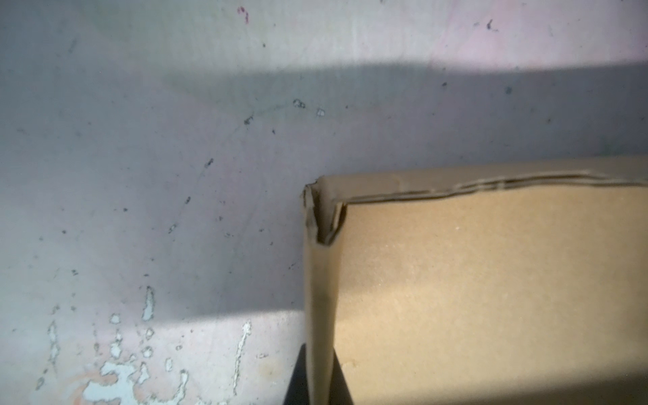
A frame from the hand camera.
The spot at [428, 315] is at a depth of 0.11 m.
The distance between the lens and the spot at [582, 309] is 0.12 m.
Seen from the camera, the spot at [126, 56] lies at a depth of 0.08 m.
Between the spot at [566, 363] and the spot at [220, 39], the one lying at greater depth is the spot at [566, 363].
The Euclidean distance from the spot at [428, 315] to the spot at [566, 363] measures 0.10 m.
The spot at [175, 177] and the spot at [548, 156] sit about 0.17 m from each other.
